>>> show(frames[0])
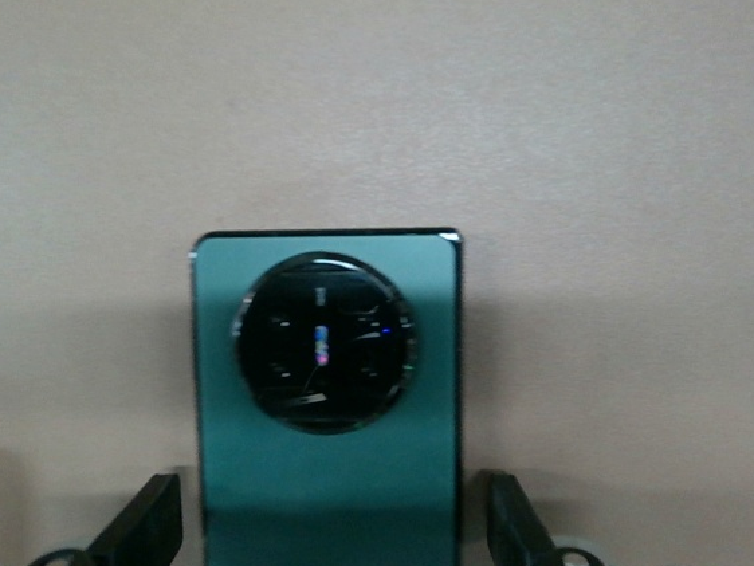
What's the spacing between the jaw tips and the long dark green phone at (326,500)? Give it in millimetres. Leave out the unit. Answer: 29
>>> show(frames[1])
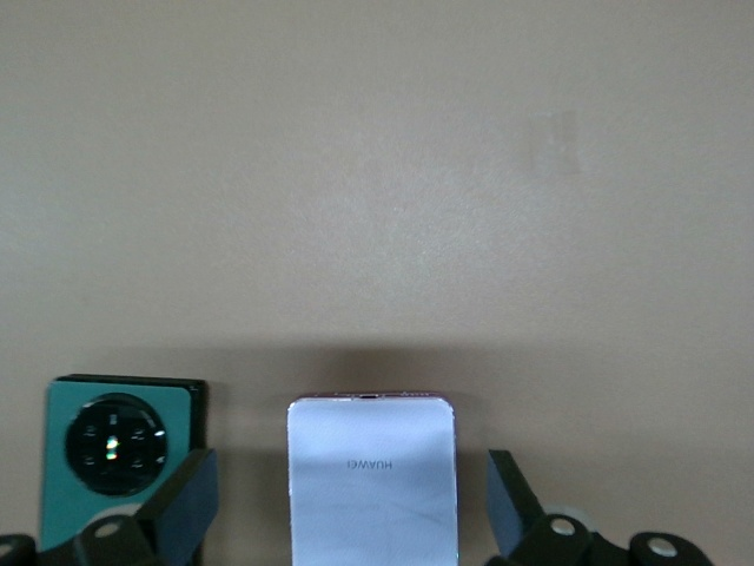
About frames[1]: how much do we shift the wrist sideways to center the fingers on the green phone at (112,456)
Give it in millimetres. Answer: left 111
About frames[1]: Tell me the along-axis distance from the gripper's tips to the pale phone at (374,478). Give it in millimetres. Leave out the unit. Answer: 18
